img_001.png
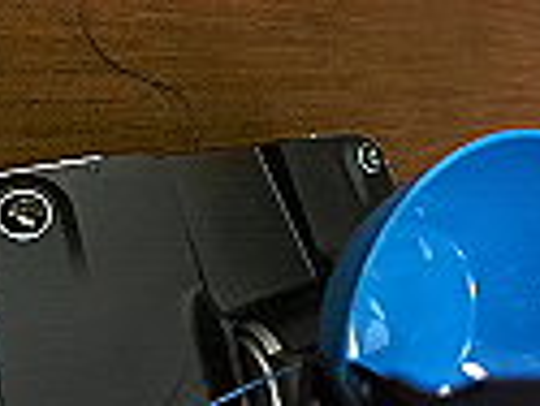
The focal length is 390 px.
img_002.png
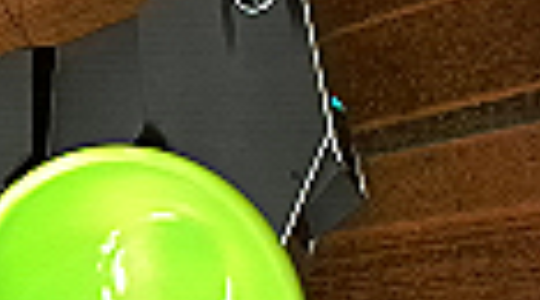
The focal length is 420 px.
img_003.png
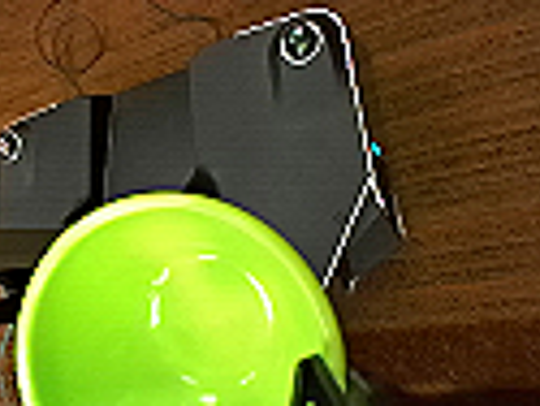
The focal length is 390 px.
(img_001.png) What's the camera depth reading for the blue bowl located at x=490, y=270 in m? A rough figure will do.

0.20 metres

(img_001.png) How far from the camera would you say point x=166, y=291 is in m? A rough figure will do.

0.46 metres

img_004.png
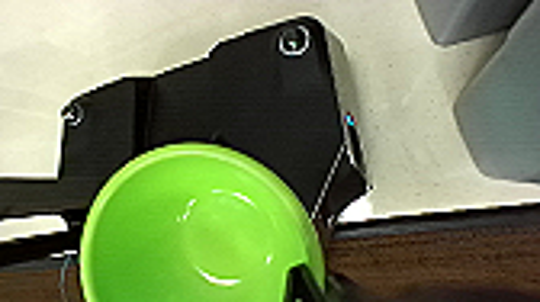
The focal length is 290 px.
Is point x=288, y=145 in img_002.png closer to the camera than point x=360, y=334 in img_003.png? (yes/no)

Yes

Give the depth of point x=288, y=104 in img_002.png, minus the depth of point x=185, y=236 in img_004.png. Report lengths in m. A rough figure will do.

0.29 metres

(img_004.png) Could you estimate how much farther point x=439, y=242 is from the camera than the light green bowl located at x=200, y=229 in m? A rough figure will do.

0.49 metres

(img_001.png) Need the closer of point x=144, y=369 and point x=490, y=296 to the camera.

Point x=490, y=296

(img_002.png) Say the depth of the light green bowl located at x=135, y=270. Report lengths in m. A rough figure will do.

0.16 metres

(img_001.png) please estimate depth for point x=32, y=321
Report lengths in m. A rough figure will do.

0.40 metres

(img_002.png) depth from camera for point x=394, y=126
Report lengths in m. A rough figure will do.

0.73 metres

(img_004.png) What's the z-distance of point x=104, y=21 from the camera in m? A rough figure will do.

1.05 metres

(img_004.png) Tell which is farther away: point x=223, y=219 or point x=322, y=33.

Point x=322, y=33

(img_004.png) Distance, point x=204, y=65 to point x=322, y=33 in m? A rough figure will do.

0.27 metres

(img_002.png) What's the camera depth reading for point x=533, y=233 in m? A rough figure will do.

0.67 metres

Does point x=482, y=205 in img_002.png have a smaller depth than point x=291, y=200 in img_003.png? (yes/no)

No

